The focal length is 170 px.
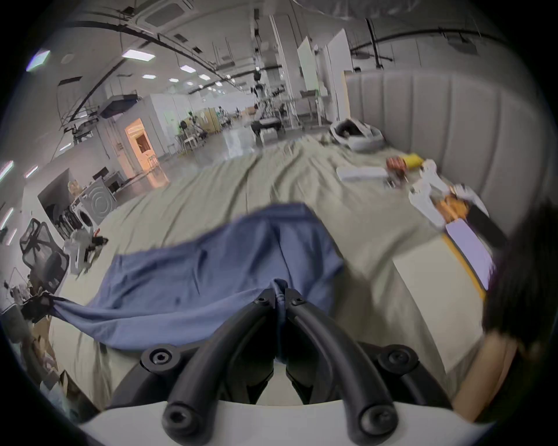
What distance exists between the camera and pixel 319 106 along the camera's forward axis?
3460mm

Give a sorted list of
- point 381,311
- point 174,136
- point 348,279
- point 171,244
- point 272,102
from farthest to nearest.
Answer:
point 174,136 > point 272,102 > point 171,244 > point 348,279 > point 381,311

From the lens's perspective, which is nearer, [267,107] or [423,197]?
[423,197]

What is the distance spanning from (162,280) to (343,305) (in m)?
0.317

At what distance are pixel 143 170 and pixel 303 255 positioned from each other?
26.309 ft

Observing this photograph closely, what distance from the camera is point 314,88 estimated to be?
275.9 cm

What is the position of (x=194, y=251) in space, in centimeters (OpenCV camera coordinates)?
(-17.5, 5.8, 31.1)

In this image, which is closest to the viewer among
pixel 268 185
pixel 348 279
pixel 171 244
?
pixel 348 279

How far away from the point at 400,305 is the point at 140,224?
0.790 m

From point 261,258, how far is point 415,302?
0.244 meters

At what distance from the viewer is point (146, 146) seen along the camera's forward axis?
499.6 cm

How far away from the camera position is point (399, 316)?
15.6 cm

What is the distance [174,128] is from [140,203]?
7.020 m

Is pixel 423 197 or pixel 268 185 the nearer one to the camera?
pixel 423 197

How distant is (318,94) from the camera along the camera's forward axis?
2.683 m

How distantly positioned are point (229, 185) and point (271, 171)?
150 mm

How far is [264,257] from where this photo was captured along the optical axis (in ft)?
0.849

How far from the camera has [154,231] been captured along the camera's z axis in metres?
0.432

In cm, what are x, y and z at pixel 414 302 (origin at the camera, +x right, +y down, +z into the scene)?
(18.9, 11.0, 16.1)

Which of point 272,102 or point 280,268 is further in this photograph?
point 272,102

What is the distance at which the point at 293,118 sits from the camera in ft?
13.015

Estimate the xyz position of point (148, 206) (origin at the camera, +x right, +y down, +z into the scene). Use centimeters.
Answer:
(-62.2, -8.2, 62.5)

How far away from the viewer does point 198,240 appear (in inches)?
13.19
